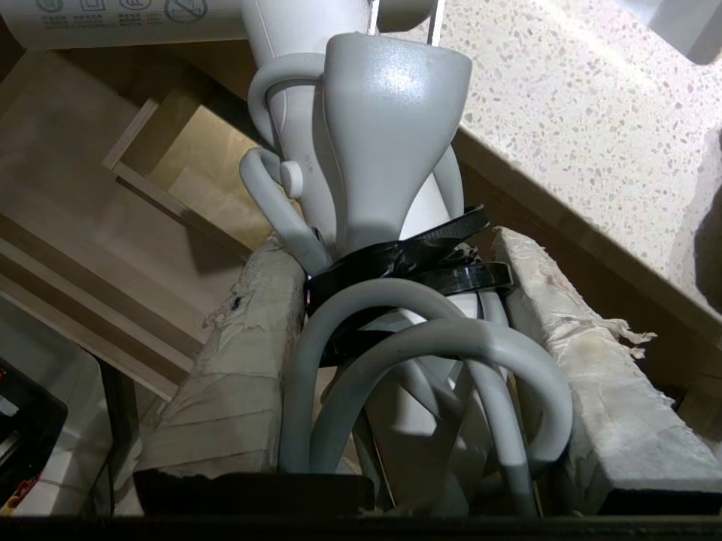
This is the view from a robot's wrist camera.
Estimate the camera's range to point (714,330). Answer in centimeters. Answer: 31.8 cm.
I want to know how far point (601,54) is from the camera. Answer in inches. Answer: 12.1 in.
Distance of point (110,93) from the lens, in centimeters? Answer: 78.3 cm.
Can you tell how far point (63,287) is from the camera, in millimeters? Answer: 686 mm.
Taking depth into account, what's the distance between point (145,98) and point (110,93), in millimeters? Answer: 54 mm.
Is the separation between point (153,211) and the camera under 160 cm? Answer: Yes.
